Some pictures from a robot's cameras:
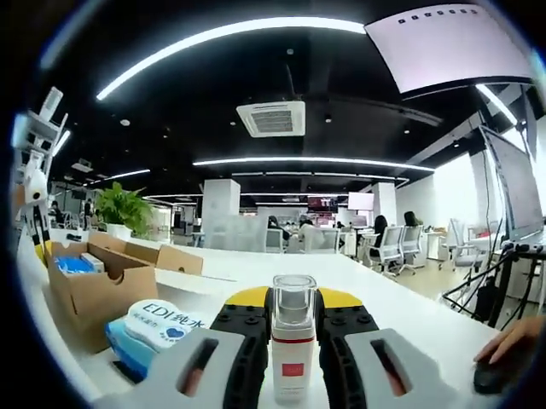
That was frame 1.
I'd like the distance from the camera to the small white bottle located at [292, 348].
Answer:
91 mm
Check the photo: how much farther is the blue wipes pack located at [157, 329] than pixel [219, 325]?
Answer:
32 mm
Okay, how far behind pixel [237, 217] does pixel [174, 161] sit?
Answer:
2598 mm
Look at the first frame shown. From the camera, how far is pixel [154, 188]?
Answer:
4590 mm
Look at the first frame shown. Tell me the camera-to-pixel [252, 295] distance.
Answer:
91 mm
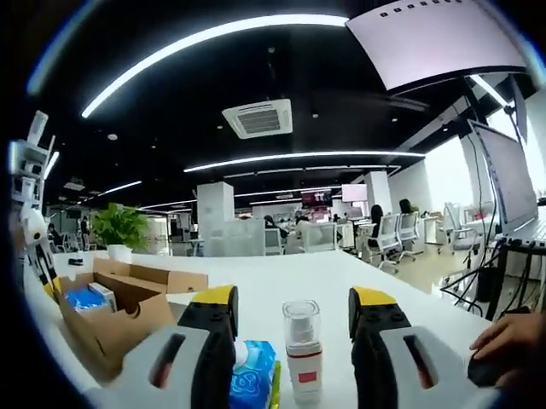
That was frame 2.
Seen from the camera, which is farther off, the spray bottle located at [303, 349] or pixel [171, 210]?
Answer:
pixel [171, 210]
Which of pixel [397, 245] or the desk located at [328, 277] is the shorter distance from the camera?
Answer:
the desk located at [328, 277]
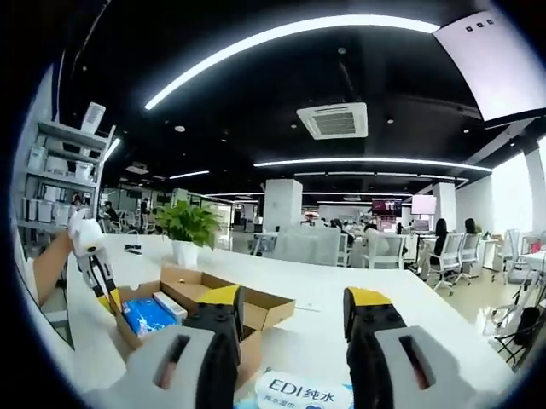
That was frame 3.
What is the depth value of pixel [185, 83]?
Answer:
1716 mm
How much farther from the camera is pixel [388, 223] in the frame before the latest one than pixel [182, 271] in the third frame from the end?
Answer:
2268 mm
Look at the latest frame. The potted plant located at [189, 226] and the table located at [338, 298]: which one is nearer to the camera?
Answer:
the table
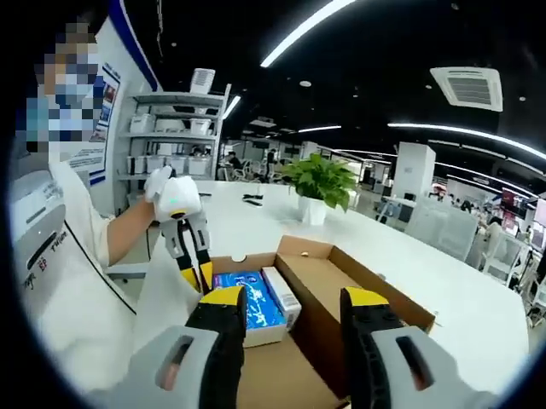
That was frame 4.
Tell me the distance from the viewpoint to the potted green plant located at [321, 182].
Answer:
764 mm
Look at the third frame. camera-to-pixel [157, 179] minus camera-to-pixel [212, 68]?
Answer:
3227 mm
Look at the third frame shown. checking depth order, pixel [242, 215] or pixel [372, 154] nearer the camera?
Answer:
pixel [372, 154]
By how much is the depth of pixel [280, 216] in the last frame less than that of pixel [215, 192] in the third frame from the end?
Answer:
4404 mm
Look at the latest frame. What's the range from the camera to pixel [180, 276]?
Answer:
337 mm
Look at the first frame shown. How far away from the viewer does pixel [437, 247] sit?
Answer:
3143 mm
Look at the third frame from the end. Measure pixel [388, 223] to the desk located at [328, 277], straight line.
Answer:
2474 mm
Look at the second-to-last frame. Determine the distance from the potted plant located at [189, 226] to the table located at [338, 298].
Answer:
727 mm
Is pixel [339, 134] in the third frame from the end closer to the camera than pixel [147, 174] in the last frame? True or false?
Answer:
false
